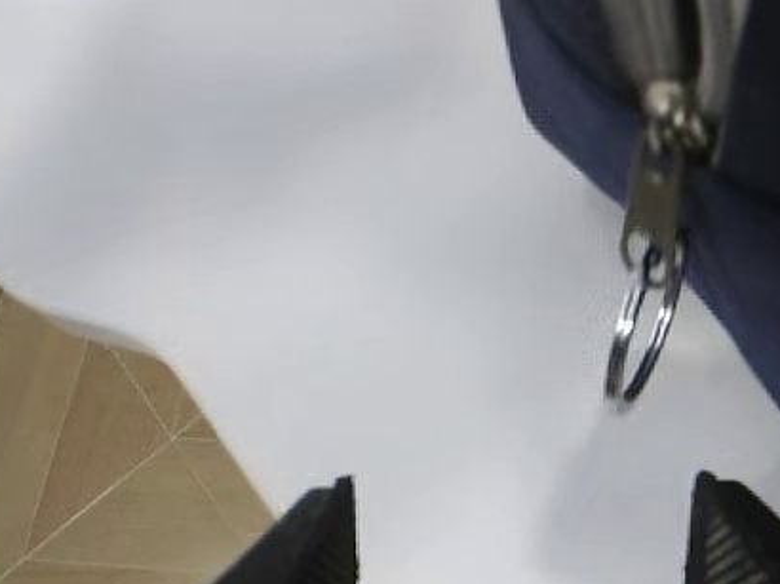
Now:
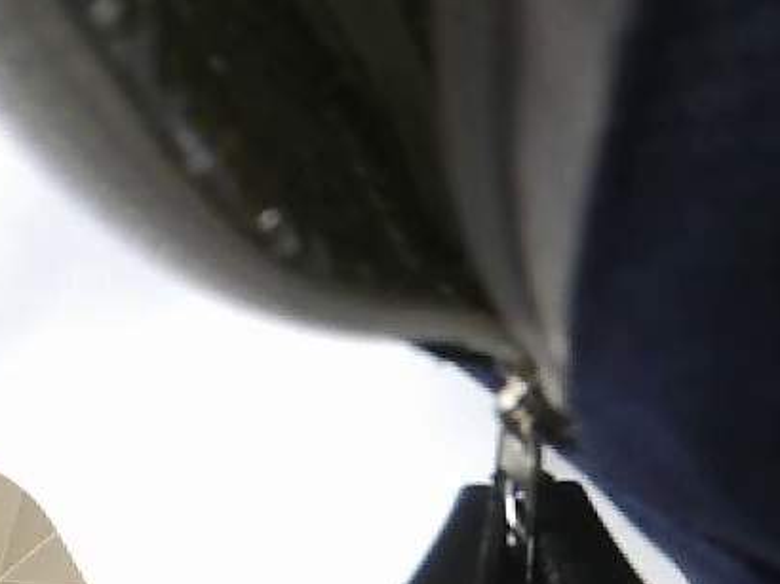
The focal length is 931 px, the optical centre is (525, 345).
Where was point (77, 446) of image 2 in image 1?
[205, 316]
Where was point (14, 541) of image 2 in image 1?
[41, 522]
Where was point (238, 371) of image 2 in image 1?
[349, 251]
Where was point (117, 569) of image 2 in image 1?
[247, 416]
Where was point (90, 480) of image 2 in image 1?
[219, 344]
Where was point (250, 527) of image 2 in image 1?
[365, 379]
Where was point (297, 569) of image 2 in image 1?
[409, 411]
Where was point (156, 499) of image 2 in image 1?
[280, 358]
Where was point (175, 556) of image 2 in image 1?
[300, 403]
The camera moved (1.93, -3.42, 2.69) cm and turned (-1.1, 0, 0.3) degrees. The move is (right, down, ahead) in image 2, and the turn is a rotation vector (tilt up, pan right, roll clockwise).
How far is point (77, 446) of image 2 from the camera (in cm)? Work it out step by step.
Match in image 1: (205, 316)
Lens distortion: small
With the camera's turn undone = (205, 316) rotated by (1.1, 0, -0.3) degrees = (205, 300)
Parallax in y = 300 - 446 = -146 px
Pixels from centre = 300 - 345 = -45 px
Depth = (focal length × move down - pixels from centre × move ahead) / parallax = (931 × (-3.42) - (-45) × 2.69) / (-146) = (-3184.02 - (-121.05)) / (-146) = -3062.97 / (-146) = 21.0 cm
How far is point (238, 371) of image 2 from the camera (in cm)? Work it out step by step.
Match in image 1: (349, 251)
Lens distortion: small
With the camera's turn undone = (349, 251) rotated by (1.1, 0, -0.3) degrees = (348, 234)
Parallax in y = 234 - 371 = -137 px
Pixels from centre = 234 - 345 = -111 px
Depth = (focal length × move down - pixels from centre × move ahead) / parallax = (931 × (-3.42) - (-111) × 2.69) / (-137) = (-3184.02 - (-298.59)) / (-137) = -2885.43 / (-137) = 21.1 cm
